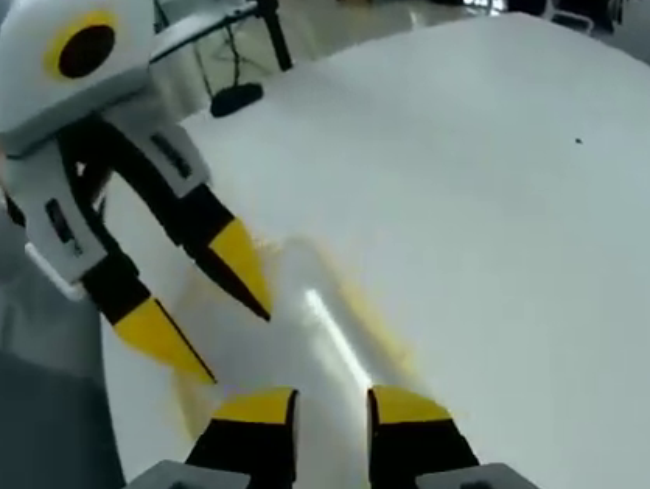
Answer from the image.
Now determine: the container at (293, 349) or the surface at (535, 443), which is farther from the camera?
the container at (293, 349)

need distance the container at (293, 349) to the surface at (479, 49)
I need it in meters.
0.65 m

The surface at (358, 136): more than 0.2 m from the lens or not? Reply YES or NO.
YES

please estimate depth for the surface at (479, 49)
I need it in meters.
0.53 m

